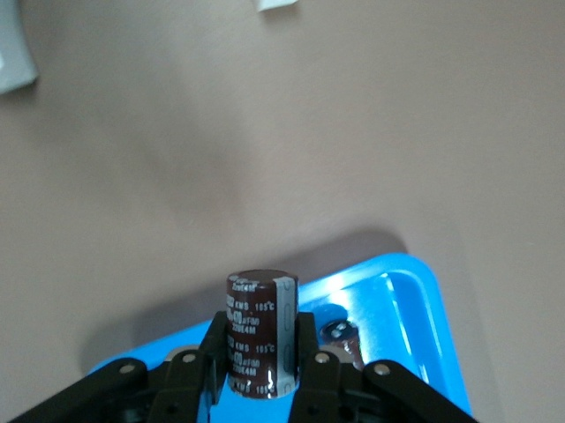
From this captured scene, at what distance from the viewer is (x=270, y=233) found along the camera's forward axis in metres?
0.25

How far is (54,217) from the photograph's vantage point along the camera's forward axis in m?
0.23

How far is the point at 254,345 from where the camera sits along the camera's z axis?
13.2 cm

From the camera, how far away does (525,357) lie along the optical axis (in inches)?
11.97

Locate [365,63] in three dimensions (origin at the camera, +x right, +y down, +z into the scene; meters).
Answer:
(0.056, -0.106, 0.236)

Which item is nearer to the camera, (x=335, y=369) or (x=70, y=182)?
(x=335, y=369)

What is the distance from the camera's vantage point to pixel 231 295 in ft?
0.45

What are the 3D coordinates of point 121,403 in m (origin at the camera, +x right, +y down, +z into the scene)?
(-0.050, 0.057, 0.103)

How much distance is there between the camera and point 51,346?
247 mm

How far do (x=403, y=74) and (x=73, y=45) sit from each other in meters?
0.22

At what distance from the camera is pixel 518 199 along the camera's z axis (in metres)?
0.27

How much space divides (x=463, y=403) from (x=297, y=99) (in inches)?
10.36

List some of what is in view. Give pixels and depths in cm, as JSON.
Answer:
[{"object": "dark brown electrolytic capacitor", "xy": [262, 335], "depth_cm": 13.2}]

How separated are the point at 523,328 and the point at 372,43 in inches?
10.66

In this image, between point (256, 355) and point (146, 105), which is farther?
point (146, 105)

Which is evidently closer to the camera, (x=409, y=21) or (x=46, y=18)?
(x=46, y=18)

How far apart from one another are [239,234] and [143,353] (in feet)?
0.33

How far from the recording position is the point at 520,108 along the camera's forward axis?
25.7cm
